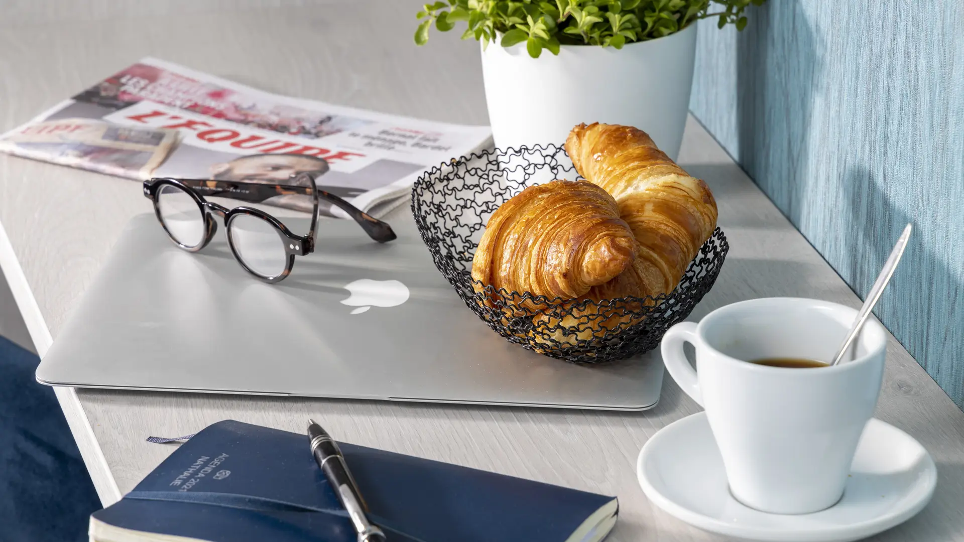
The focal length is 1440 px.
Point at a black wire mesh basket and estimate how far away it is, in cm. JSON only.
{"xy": [527, 313], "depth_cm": 73.7}
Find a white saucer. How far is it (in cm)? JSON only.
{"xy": [714, 510], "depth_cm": 64.5}
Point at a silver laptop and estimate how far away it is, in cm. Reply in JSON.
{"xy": [312, 330], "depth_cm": 80.3}
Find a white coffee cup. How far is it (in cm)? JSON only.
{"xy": [781, 403], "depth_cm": 60.6}
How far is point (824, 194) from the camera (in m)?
0.865
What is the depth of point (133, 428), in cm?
72.9
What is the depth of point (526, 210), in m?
0.739
